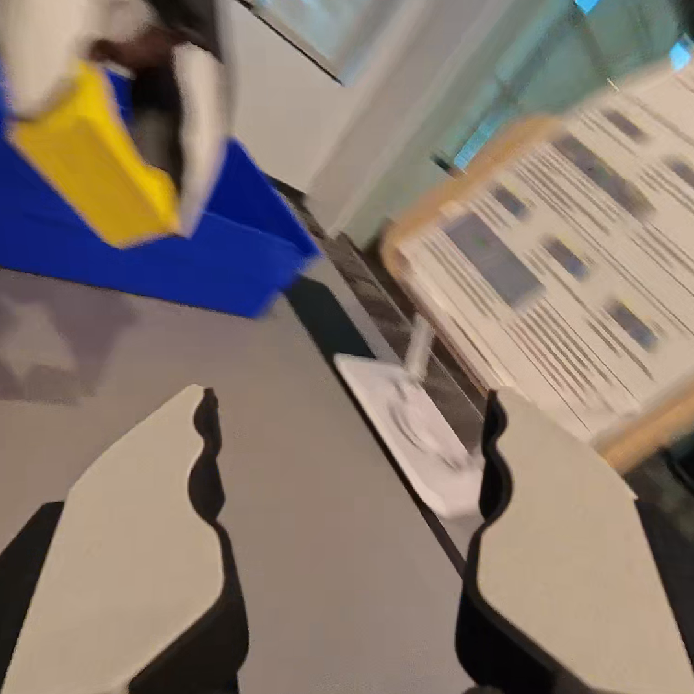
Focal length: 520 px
Operator: Depth-wise, the point at x=626, y=65 or the point at x=291, y=180: which comes first?
Robot: The point at x=291, y=180.
Operator: Depth-wise, which is further back, the point at x=517, y=436 or the point at x=305, y=121?
Robot: The point at x=305, y=121.
Operator: What's the distance to the point at x=142, y=404 from the camera position?
Robot: 1.2ft.
Operator: the depth at the point at x=253, y=81?
Robot: 10.6ft.
